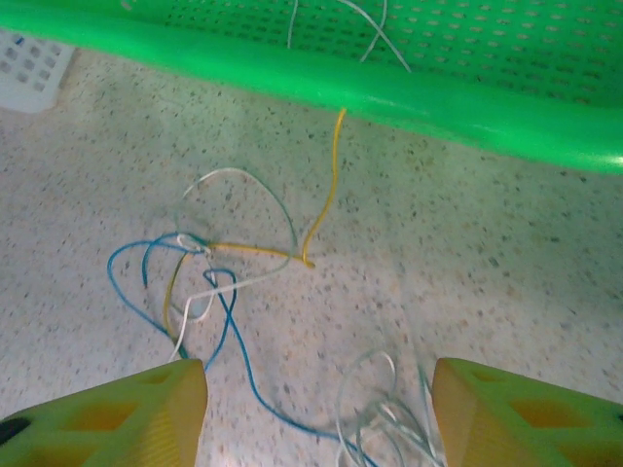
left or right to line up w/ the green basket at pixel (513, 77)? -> Right, that's it.
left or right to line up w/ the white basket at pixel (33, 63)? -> Left, that's it.
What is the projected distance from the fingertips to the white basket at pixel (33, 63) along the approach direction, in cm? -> 22.9 cm along the approach axis.
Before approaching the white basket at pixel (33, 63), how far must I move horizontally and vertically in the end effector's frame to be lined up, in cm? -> The gripper should go 20.3 cm left and 6.4 cm up.
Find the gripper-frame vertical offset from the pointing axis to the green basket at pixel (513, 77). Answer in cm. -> You'd move 6.1 cm up.
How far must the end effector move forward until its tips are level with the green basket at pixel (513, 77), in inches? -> About 5.4 in.
